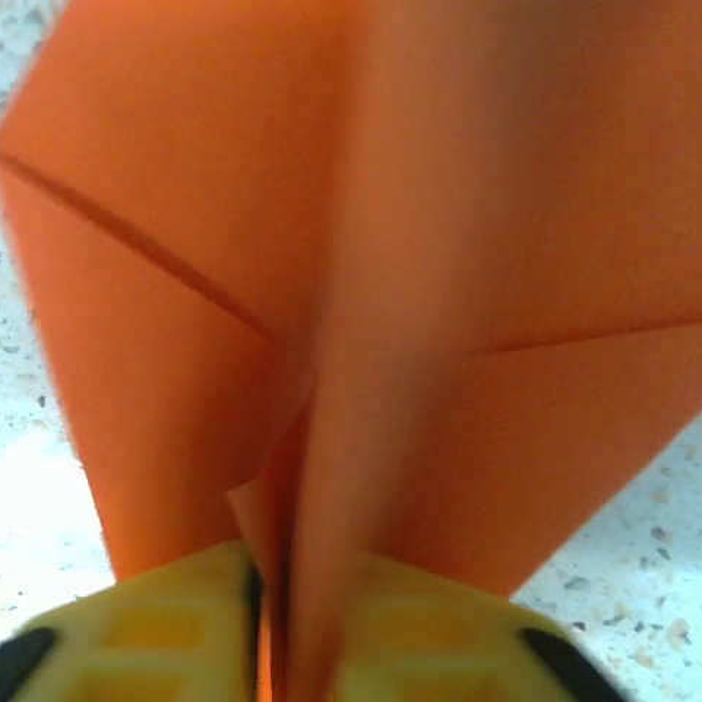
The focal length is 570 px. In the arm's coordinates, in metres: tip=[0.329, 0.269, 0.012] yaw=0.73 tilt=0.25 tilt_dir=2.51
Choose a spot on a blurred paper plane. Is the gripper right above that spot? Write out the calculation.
Blurred paper plane: at (394, 293)
Spot straight below the gripper: (285, 569)
Offset right in the picture ≈ 0.017 m
Offset up in the picture ≈ 0.046 m
Picture right, in the arm's axes = (cos(yaw), sin(yaw)) = (cos(0.73), sin(0.73)) = (0.745, 0.667)
Picture up, in the arm's axes = (-sin(yaw), cos(yaw)) = (-0.667, 0.745)
Move = offset right × picture right + offset up × picture up = 0.017 × (0.745, 0.667) + 0.046 × (-0.667, 0.745) = (-0.018, 0.046) m
Target = tip + move = (0.329, 0.269) + (-0.018, 0.046) = (0.311, 0.315) m
Distance to move = √((-0.018)² + 0.046²) = 0.049 m
Lined up (within 0.02 m)? 0.049 ≥ 0.02, so no
